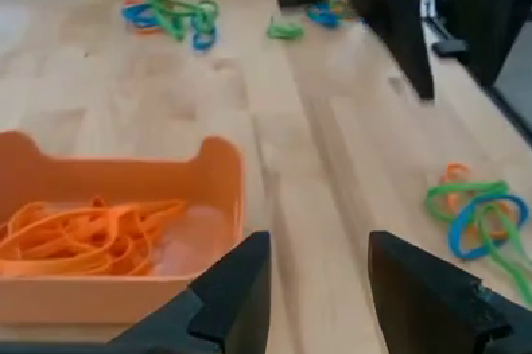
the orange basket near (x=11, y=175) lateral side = left
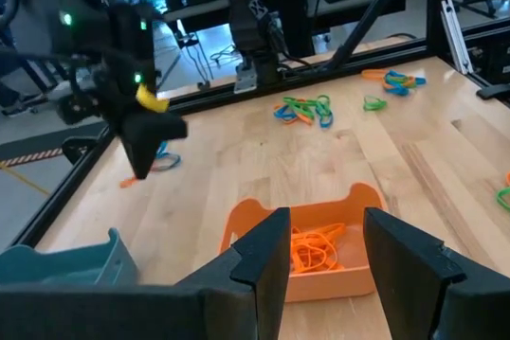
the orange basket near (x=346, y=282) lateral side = right
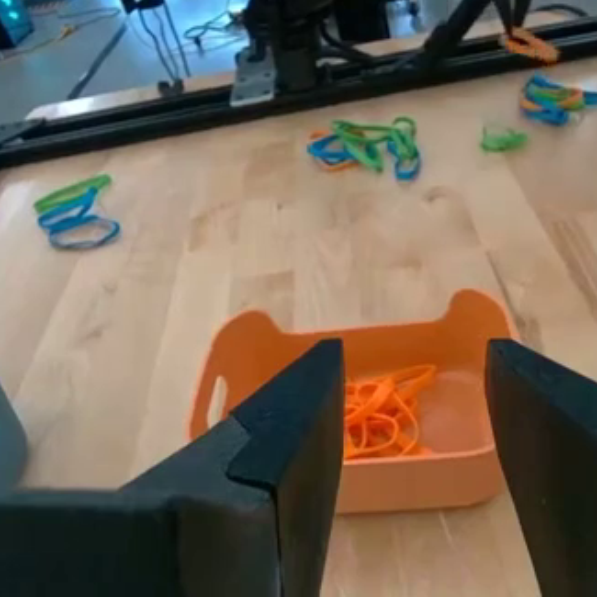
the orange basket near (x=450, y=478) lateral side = right
